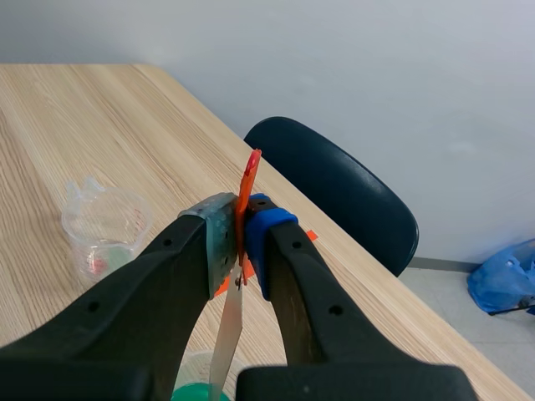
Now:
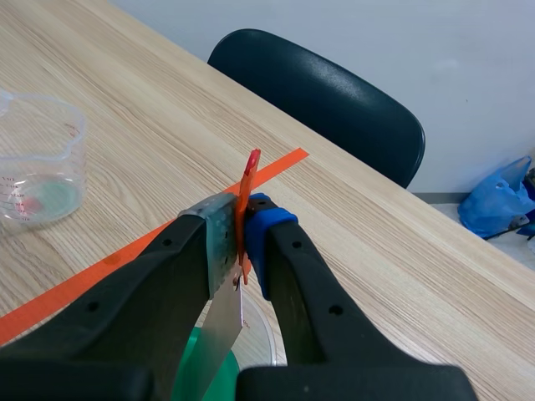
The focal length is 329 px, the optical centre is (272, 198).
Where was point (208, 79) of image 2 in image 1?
[243, 157]
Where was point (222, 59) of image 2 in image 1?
[256, 139]
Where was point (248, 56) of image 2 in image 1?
[279, 140]
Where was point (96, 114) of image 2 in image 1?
[151, 186]
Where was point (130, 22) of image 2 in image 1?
[185, 97]
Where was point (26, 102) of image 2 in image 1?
[111, 192]
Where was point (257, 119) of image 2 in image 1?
[278, 199]
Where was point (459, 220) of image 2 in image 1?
[467, 291]
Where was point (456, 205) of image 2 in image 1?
[466, 275]
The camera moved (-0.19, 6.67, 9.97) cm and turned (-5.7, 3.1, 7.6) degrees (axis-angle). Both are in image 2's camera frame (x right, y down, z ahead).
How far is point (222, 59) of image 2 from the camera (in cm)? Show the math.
In image 1: (256, 139)
Lens distortion: small
Without the rotation = (256, 139) rotated by (5.7, -3.1, -7.6) degrees = (227, 108)
Disparity in y = 108 - 59 = 49 px
Pixels from centre = 108 - 198 = -90 px
Depth = (focal length · move down - pixels from centre · move ahead) / disparity = (329 · 6.67 - (-90) · 9.97) / 49 = (2194.43 - (-897.3)) / 49 = 3091.73 / 49 = 63.1 cm
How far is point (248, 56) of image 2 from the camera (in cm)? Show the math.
In image 1: (279, 140)
Lens distortion: small
Without the rotation = (279, 140) rotated by (5.7, -3.1, -7.6) degrees = (251, 106)
Disparity in y = 106 - 56 = 50 px
Pixels from centre = 106 - 198 = -92 px
Depth = (focal length · move down - pixels from centre · move ahead) / disparity = (329 · 6.67 - (-92) · 9.97) / 50 = (2194.43 - (-917.24)) / 50 = 3111.67 / 50 = 62.2 cm
